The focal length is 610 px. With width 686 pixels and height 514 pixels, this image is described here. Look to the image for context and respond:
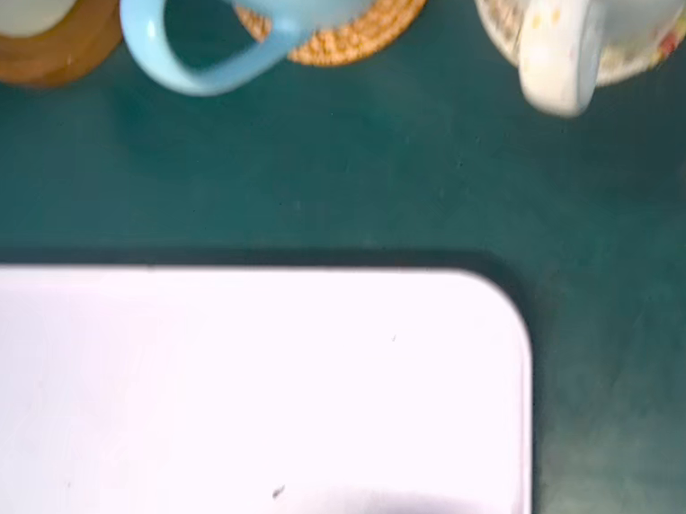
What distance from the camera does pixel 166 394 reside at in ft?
1.035

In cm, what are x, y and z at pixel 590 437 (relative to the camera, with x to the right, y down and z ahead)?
(10.1, 7.0, 23.3)

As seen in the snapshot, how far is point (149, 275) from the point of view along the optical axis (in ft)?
1.059

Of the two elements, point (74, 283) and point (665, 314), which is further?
point (74, 283)

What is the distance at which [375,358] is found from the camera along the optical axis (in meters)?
0.273

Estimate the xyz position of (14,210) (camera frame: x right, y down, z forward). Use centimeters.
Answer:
(-15.0, -2.1, 36.0)

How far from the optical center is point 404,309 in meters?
0.269

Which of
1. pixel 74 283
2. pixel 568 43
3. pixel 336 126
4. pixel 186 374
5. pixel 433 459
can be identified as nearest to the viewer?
pixel 568 43

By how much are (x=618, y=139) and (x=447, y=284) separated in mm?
93

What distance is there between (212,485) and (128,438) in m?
0.047

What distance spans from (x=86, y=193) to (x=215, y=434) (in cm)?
12.7

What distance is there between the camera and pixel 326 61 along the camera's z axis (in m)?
0.292

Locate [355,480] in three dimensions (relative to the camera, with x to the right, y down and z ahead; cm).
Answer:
(0.8, 9.1, 27.4)

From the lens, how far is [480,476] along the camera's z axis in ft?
0.817

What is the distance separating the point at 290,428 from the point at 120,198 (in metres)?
0.133

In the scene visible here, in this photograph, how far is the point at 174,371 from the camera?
1.032 ft

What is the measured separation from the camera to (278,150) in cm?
30.2

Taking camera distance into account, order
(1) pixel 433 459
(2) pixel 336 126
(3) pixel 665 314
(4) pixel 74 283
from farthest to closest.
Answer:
(4) pixel 74 283, (2) pixel 336 126, (1) pixel 433 459, (3) pixel 665 314

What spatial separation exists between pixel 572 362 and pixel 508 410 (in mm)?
33

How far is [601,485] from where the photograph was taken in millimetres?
230

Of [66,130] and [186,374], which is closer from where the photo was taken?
[186,374]

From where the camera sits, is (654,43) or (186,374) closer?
(654,43)
